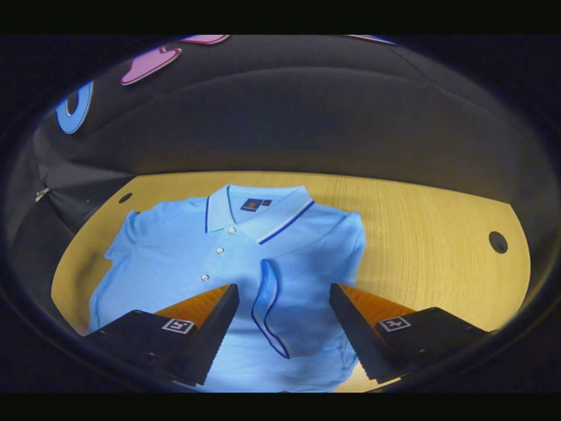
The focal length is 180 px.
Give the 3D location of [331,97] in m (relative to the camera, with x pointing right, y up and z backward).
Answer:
(0.062, 0.161, -0.164)

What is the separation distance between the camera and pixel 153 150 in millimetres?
316

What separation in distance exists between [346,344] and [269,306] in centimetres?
9.6

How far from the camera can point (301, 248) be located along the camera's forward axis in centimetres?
20.5

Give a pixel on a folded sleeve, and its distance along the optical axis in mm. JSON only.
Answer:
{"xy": [273, 308], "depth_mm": 154}

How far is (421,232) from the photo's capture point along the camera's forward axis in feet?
0.62

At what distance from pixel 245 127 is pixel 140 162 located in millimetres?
391

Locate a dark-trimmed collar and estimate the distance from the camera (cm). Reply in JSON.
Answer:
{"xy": [257, 213], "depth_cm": 26.1}

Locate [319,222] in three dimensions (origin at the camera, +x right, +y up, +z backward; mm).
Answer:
(52, -18, -232)

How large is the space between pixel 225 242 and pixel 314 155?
20.2 centimetres

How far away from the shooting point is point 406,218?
21.3cm

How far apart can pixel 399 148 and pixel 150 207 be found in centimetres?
48.8

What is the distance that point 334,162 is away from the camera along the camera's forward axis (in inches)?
10.71

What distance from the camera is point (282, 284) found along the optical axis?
173 millimetres

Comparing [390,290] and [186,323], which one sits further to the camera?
[390,290]

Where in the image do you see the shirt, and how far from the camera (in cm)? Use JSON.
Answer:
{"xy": [210, 263], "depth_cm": 20.4}

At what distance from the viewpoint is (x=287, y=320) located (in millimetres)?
142

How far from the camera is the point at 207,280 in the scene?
18.4cm

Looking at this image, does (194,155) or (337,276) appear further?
(194,155)

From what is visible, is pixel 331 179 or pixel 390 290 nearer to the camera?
pixel 390 290
